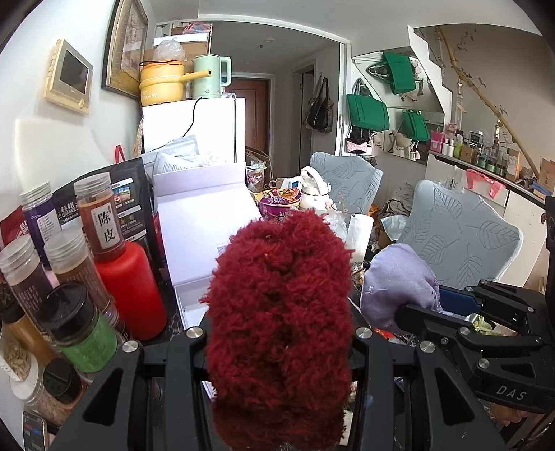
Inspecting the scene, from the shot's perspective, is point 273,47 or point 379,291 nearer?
point 379,291

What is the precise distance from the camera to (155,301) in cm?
30.7

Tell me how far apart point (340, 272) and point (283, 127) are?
366.8cm

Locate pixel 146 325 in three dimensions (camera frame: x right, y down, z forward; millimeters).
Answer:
(-212, 160, 285)

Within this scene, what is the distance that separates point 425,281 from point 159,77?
3.665 feet

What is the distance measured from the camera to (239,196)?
517mm

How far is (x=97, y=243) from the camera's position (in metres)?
0.228

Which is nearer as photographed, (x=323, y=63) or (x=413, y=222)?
(x=413, y=222)

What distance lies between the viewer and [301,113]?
3.003m

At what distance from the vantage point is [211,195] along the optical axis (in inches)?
19.63

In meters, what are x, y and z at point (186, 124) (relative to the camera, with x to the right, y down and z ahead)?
(-0.426, -0.477, 0.896)

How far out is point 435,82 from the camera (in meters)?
1.172

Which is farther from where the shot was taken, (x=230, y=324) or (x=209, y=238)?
(x=209, y=238)

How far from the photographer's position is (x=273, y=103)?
11.452ft

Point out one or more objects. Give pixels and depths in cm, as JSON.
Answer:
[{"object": "red bottle", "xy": [130, 288], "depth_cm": 25.4}]

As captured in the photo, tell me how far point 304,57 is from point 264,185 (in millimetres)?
2426

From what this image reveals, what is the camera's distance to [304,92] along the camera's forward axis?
2.804 meters

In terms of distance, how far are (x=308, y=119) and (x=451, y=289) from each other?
8.015ft
